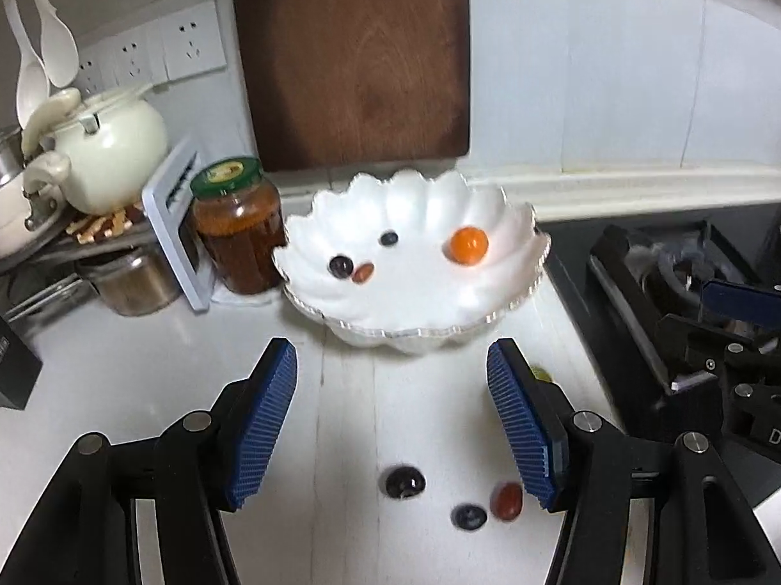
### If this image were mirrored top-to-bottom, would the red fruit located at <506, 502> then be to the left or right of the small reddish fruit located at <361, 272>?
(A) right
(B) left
A

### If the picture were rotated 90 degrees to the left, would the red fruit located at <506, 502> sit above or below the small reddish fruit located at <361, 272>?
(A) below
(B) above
B

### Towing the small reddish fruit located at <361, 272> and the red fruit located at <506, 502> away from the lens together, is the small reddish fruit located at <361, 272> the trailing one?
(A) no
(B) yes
A

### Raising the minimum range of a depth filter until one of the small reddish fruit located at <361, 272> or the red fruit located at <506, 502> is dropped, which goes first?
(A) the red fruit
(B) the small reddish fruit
A

